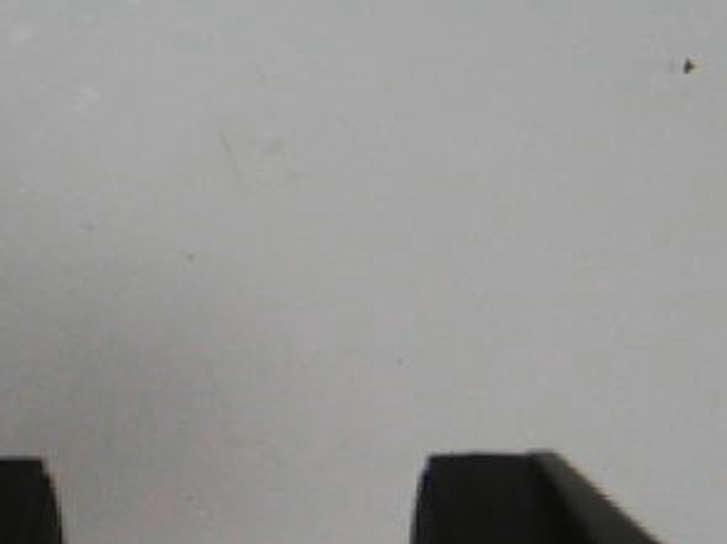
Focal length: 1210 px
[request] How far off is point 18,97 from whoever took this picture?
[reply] 11.3 inches.
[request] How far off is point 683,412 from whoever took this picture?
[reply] 12.4 inches.
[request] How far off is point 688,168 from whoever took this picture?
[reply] 13.0 inches.
